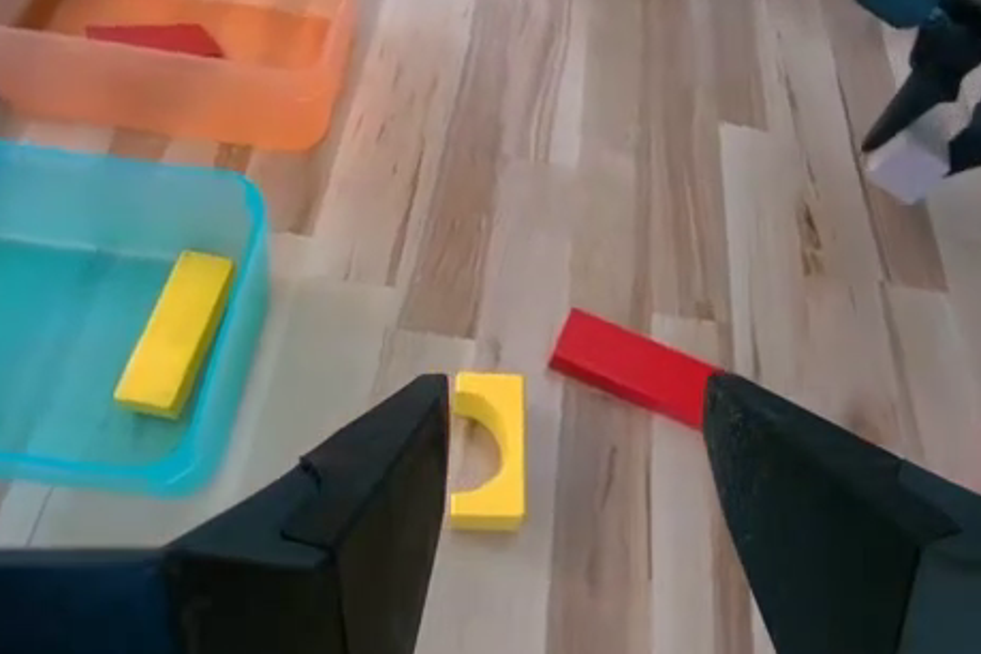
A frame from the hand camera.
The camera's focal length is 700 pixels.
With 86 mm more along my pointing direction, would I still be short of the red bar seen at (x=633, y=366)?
Yes
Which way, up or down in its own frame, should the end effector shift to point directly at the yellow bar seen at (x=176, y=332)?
down
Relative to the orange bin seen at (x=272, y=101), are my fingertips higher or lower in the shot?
Lower
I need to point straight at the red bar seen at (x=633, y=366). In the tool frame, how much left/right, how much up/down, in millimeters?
right 41 / down 90
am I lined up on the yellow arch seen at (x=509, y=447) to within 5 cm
No
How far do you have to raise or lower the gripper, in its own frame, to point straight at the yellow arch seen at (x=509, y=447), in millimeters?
down 104
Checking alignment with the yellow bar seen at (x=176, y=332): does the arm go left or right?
left
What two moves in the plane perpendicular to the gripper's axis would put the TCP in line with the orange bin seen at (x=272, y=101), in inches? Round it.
left 5 / up 1
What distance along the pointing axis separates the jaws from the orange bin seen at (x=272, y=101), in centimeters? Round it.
25
